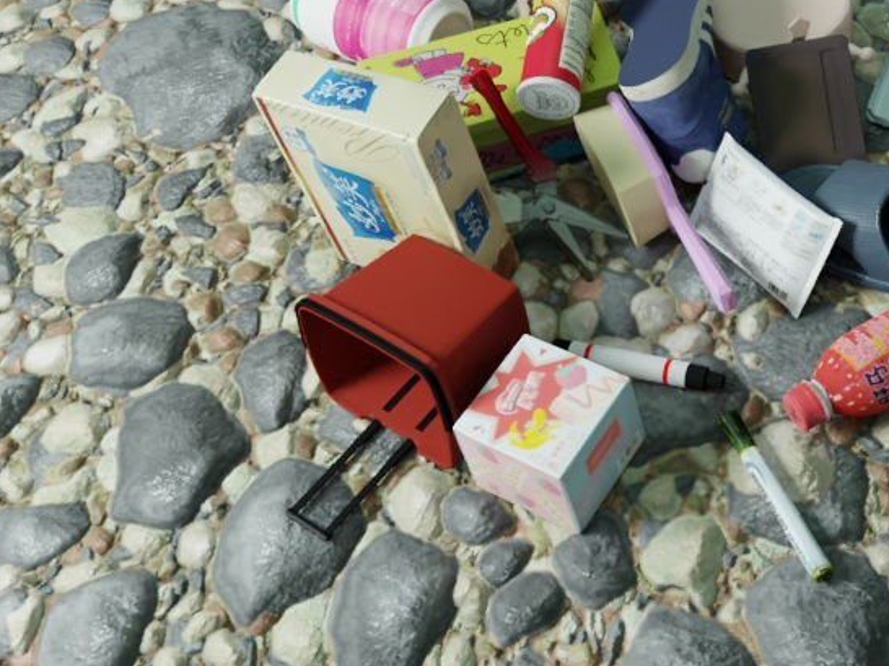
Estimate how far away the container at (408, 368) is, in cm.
109.2
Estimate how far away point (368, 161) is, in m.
1.133
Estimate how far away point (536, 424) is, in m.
1.022
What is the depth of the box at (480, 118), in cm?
129.8
